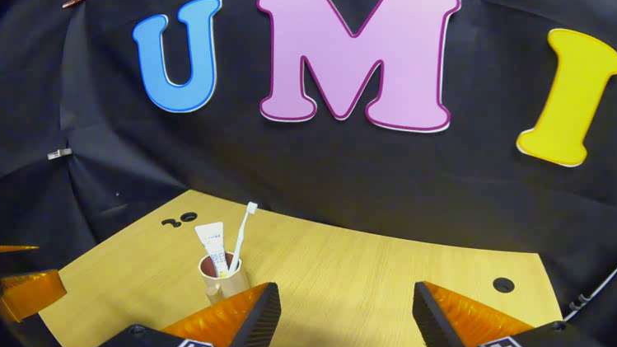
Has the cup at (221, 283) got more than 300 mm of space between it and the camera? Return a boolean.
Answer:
True
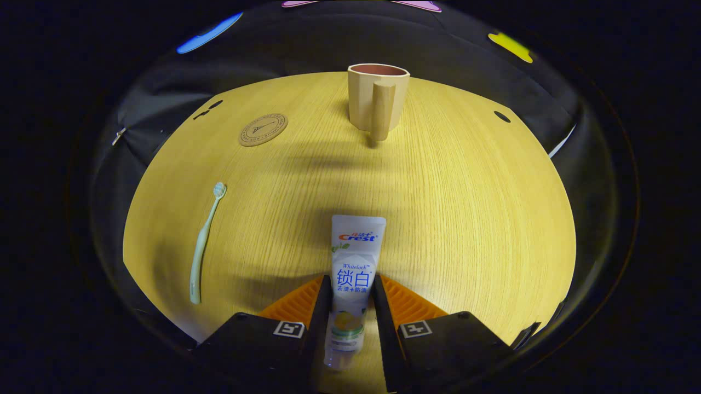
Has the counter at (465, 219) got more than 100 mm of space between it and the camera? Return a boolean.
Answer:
True
